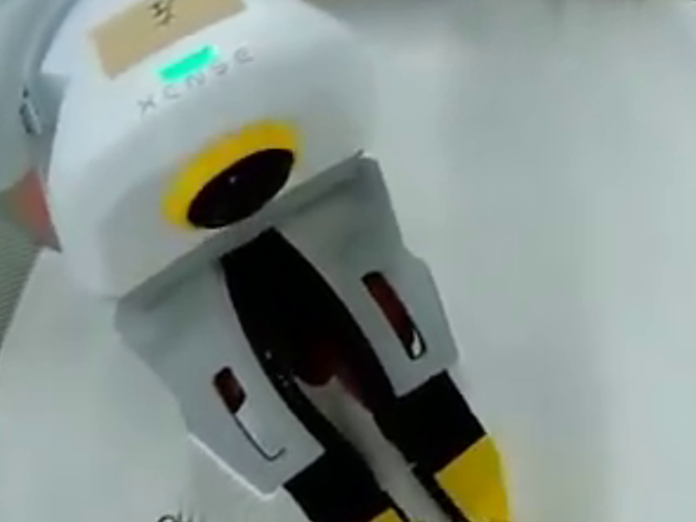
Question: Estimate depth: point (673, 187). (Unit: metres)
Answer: Roughly 0.212 m from the viewpoint.

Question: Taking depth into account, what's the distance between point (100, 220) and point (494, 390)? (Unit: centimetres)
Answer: I get 14.8 cm.

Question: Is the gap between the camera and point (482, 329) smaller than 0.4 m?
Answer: Yes

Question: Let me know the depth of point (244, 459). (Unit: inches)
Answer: 4.8 in.

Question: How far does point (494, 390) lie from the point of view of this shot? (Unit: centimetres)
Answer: Its depth is about 17.4 cm.

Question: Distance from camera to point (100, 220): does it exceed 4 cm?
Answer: Yes

